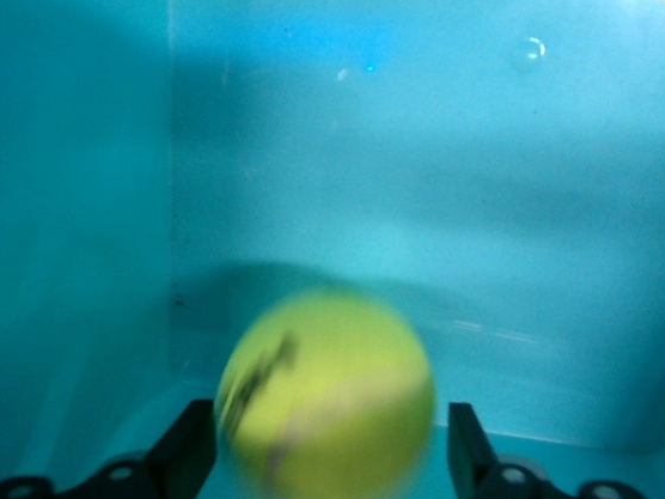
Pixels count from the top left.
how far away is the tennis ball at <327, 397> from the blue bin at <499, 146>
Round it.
10 cm

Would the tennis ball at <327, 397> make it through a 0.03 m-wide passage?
No

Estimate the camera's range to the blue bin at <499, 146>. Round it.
16 cm

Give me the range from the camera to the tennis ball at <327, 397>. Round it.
14 cm

